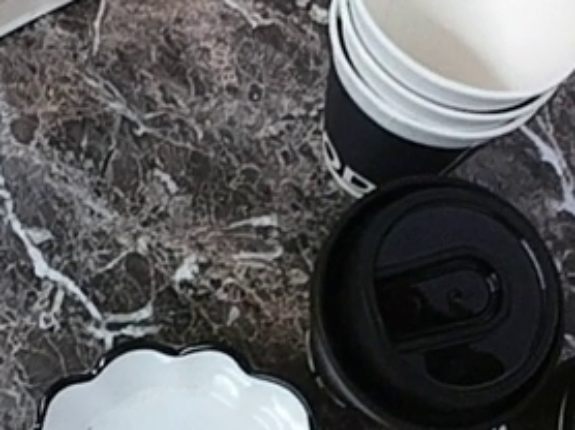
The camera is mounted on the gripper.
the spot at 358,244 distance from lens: 218 millimeters.
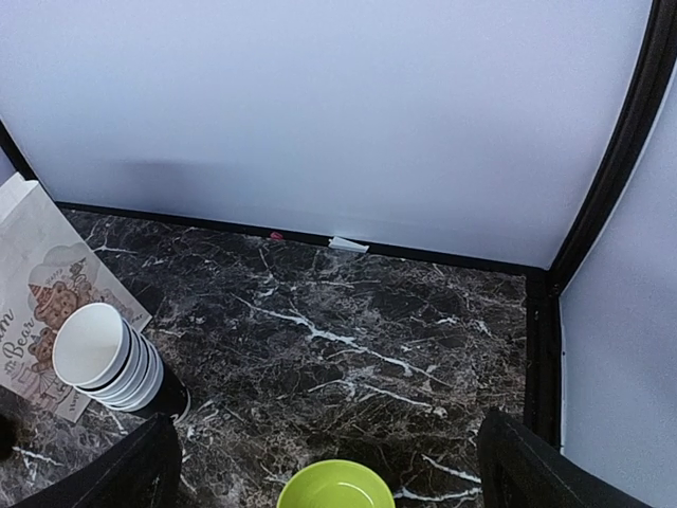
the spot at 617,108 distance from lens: 289 millimeters.
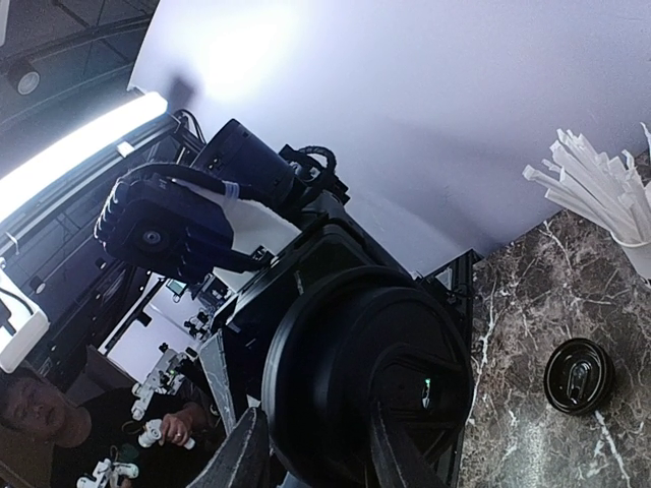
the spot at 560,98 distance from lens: 492 millimeters.
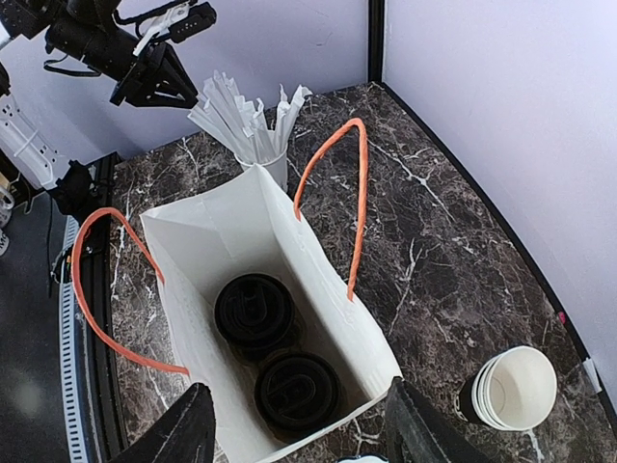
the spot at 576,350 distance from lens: 387 millimeters.
